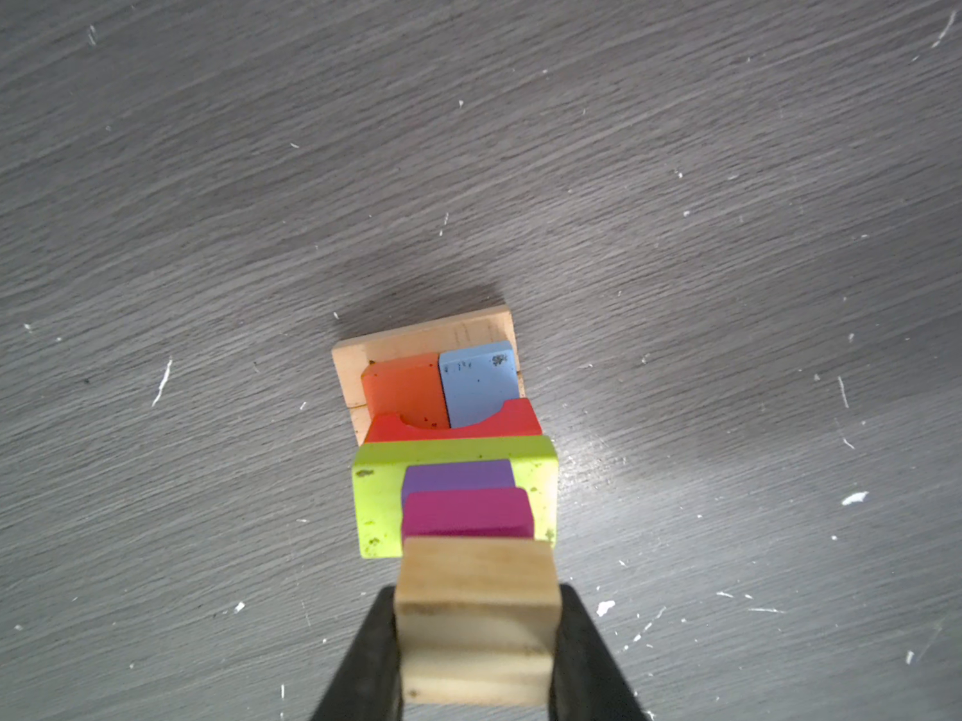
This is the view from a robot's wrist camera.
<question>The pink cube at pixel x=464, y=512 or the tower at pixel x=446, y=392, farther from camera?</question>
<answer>the tower</answer>
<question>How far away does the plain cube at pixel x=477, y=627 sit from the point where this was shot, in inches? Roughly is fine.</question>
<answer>roughly 3 inches</answer>
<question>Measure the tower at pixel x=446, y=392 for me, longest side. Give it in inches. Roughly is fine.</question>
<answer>roughly 5 inches</answer>
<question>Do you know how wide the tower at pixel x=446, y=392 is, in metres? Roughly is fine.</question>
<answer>roughly 0.06 metres</answer>
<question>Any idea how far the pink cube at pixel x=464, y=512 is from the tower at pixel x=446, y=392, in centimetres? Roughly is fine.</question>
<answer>roughly 7 centimetres</answer>
